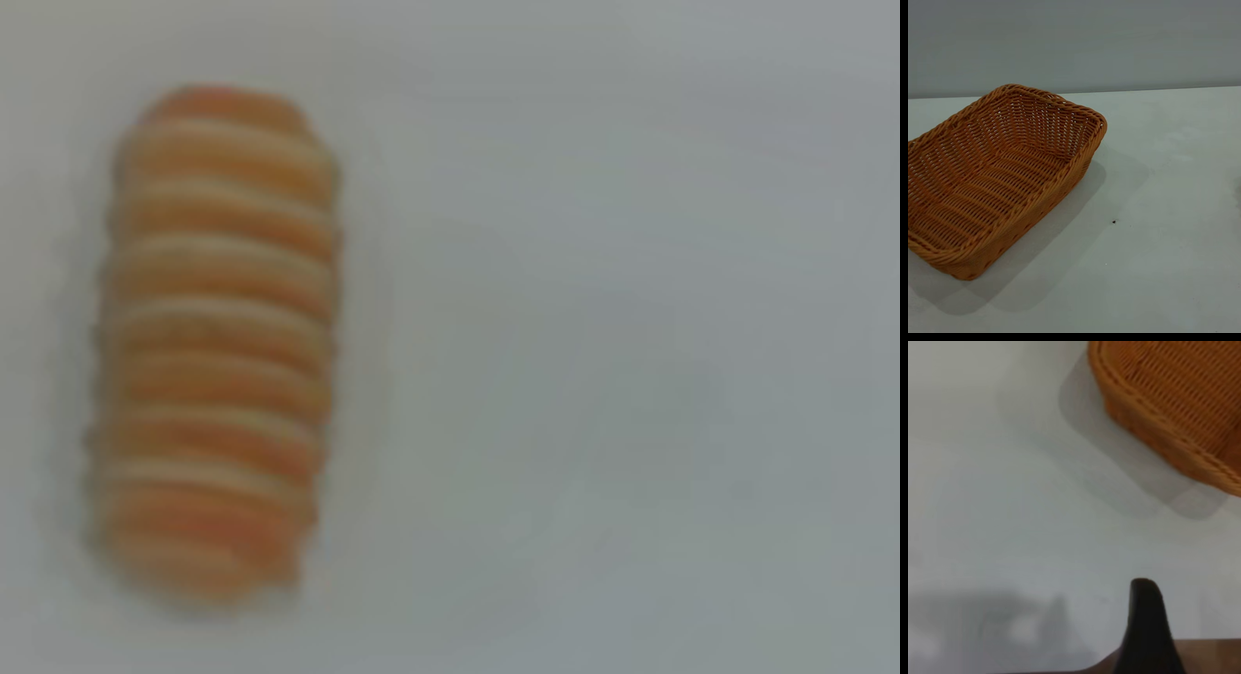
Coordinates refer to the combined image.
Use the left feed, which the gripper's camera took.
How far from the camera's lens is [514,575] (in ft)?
1.660

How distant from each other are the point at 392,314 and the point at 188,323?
74 mm

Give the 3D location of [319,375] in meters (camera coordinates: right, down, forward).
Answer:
(-0.034, 0.010, 0.491)

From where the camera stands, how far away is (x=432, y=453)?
1.702ft

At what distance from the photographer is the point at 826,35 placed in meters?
0.600

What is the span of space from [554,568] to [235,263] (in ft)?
0.387

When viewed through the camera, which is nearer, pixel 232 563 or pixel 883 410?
pixel 232 563

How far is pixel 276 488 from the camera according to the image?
46.8 centimetres

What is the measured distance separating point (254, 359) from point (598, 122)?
150 mm

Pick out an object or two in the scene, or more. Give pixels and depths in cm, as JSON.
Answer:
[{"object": "bread", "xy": [216, 335], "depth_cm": 48.0}]

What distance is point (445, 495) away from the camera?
51.4 centimetres

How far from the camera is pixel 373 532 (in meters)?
0.506

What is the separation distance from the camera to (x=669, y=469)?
52.6 cm

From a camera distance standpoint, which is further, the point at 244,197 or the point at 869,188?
the point at 869,188

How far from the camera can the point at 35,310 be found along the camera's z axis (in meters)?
0.521

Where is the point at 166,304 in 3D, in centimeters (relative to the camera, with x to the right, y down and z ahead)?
(-7.2, -0.8, 48.3)

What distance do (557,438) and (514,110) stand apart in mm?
106

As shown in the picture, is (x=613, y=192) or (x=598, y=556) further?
(x=613, y=192)
